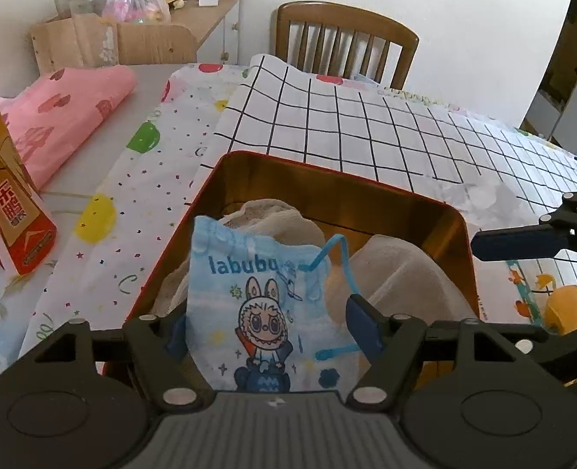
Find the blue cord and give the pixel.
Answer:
(345, 254)

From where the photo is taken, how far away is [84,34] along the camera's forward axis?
1.267 ft

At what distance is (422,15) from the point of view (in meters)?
0.858

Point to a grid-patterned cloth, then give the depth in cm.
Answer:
(365,121), 38.6 cm

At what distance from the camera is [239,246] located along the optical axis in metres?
0.141

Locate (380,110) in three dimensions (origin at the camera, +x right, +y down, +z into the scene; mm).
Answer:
(128, -170, 412)

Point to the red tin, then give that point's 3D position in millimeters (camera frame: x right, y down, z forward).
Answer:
(462, 238), at (121, 3, 202)

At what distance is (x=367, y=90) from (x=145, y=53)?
0.370m

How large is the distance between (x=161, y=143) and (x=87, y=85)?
169 mm

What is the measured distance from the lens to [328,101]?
407 millimetres

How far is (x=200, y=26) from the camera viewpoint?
0.537m

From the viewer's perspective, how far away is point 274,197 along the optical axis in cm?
24.3

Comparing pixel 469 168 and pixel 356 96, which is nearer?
pixel 469 168

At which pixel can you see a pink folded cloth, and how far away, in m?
(75, 104), 0.321 m

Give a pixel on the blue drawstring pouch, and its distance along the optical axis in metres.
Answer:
(261,307), 0.132 metres

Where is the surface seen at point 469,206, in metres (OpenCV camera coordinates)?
(0.197, -0.029, 0.314)

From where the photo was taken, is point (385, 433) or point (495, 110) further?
point (495, 110)

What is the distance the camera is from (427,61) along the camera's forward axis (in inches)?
39.13

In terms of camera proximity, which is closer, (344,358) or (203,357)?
(203,357)

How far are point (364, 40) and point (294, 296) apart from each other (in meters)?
1.026

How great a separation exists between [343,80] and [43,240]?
459 mm

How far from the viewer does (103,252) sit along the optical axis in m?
0.224
